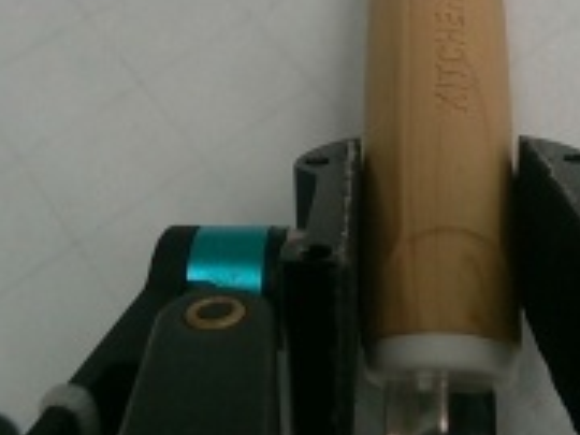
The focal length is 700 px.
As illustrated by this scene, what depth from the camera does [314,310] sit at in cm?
7.0

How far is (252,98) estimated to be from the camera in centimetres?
12.4

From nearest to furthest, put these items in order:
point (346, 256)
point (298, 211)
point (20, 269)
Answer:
1. point (346, 256)
2. point (298, 211)
3. point (20, 269)

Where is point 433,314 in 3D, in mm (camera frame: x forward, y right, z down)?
(80, 16, 11)

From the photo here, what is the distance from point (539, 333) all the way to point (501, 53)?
40 millimetres

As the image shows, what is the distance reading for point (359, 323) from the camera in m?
0.085

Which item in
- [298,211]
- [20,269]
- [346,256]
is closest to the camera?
[346,256]

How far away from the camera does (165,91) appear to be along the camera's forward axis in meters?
0.126

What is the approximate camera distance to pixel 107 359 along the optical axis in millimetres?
73

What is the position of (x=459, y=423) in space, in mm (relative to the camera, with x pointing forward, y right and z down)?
(77, 19, 23)

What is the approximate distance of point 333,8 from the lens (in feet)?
0.430

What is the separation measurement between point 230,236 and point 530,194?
37mm

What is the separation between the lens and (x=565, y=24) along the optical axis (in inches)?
4.96

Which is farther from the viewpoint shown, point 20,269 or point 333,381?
point 20,269

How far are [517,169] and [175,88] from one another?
0.064 metres

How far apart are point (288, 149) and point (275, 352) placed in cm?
6.1

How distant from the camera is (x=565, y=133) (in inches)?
4.60

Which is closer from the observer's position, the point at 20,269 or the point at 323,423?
the point at 323,423

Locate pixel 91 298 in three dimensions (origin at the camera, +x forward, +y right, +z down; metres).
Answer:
(0.112, -0.030, 0.012)

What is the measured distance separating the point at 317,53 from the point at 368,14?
22 millimetres

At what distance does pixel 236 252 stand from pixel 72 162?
2.05 inches

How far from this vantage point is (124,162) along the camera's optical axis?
0.121 m
